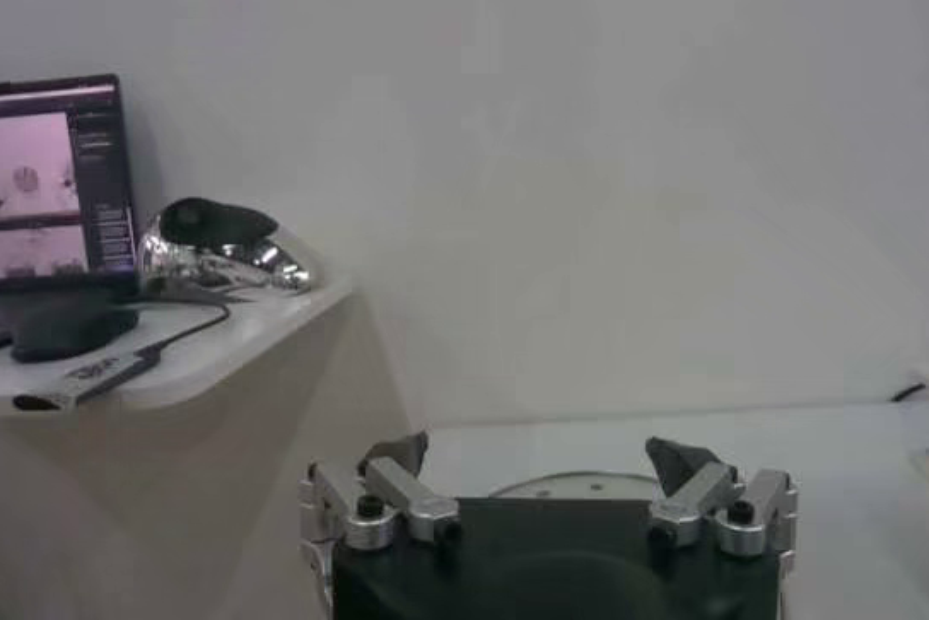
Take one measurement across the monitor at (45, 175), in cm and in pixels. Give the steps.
True size ≈ 23.3 cm
Endpoints: (40, 82), (53, 284)
Apparent size = sqrt((53 - 40)^2 + (284 - 82)^2) = 202 px
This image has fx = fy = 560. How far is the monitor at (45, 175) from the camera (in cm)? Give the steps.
Depth = focal length * true size / apparent size = 560 * 23.3 / 202 = 64.6 cm
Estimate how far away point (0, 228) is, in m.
0.660
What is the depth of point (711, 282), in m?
0.659
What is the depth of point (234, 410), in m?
0.742
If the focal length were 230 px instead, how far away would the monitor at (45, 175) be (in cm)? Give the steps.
Depth = focal length * true size / apparent size = 230 * 23.3 / 202 = 26.5 cm
